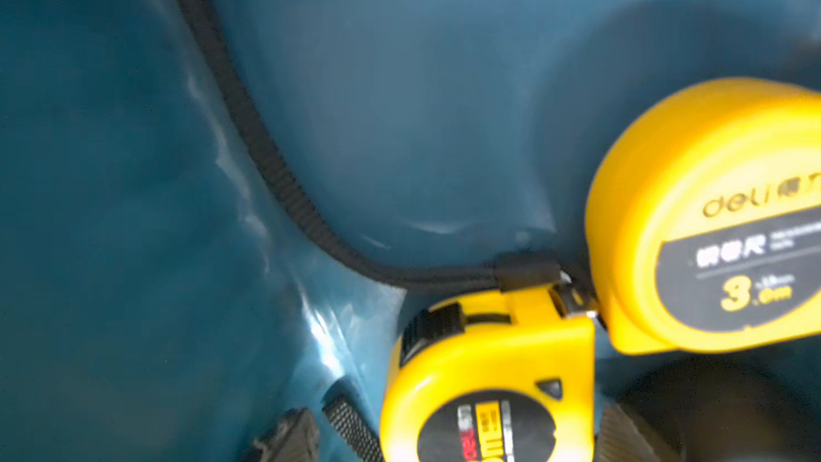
The TCP must translate sideways to align with the Deli tape measure at 747,194, by 56 mm to the right.
To line up on the Deli tape measure at 747,194, the camera view shows the gripper should go up.
